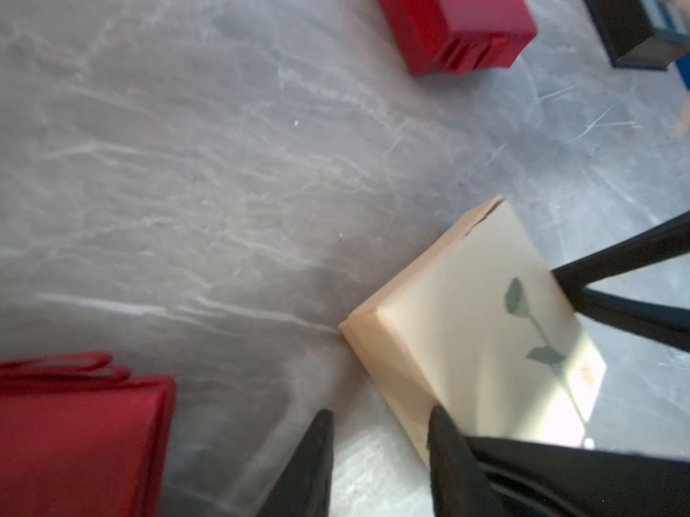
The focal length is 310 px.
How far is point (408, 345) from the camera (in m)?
0.10
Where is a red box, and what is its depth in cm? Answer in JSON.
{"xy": [460, 19], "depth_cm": 15.9}
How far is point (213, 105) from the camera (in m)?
0.13
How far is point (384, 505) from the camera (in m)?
0.12
